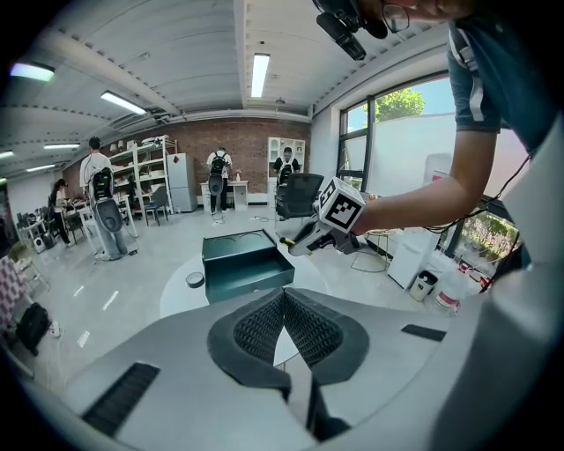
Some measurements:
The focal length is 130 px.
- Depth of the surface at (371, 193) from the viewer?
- 2.38 meters
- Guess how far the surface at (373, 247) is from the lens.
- 1.99 meters
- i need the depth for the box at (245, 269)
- 0.43 meters
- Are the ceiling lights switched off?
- No, the ceiling lights are on.
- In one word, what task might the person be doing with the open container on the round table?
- Packing
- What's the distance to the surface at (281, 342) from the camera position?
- 0.24 meters
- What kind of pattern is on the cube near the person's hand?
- It has a black-and-white square marker pattern, like a fiducial tag.
